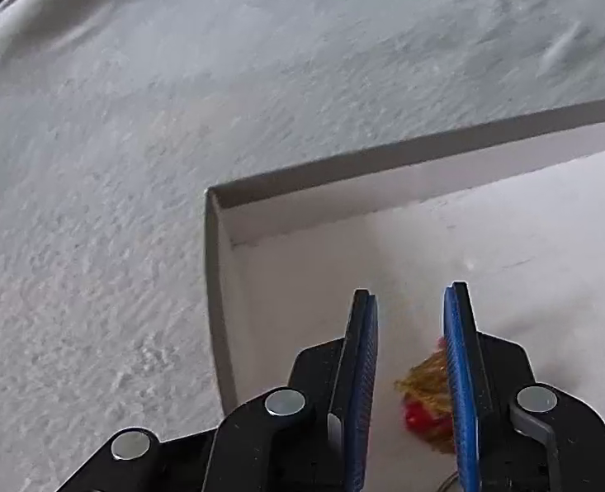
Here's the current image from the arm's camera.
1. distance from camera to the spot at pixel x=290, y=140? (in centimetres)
30.7 cm
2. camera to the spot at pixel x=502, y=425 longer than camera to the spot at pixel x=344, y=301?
No
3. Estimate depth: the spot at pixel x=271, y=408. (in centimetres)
7.9 cm
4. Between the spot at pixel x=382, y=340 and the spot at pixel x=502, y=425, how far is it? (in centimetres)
12.6 cm
